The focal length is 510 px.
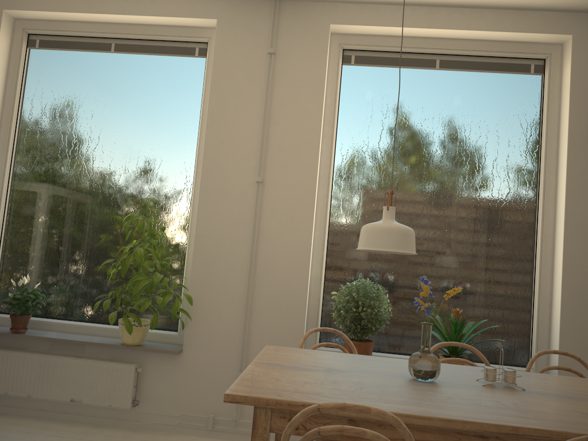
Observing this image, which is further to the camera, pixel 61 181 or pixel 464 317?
pixel 61 181

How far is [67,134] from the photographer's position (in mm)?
3675

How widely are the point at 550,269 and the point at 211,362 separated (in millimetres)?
2266

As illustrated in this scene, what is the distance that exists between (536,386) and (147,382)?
233 centimetres

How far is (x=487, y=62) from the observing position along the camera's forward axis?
3.47 metres

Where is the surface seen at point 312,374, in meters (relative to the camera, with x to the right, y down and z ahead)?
(0.07, 0.57, 1.85)

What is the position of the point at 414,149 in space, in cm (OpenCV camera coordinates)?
(82, -46, 346)

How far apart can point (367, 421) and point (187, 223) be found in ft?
7.68

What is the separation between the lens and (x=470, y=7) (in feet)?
10.9

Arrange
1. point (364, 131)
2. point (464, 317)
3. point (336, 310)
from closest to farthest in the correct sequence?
point (464, 317) < point (336, 310) < point (364, 131)

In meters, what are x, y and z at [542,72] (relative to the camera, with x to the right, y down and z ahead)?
(1.67, -0.98, 3.43)

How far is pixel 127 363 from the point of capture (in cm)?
324

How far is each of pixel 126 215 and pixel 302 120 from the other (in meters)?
1.41

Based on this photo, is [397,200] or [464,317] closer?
[464,317]

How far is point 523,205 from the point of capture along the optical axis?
11.0 feet

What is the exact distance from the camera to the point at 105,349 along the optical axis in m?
3.33

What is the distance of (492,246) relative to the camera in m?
3.35

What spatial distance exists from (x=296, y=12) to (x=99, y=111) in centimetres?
157

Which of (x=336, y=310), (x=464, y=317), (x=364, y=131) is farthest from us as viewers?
(x=364, y=131)

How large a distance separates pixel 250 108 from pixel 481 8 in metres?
1.65

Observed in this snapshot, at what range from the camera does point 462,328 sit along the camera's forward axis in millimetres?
3055

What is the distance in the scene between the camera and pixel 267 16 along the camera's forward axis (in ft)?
11.3

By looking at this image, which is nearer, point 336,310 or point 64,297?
point 336,310
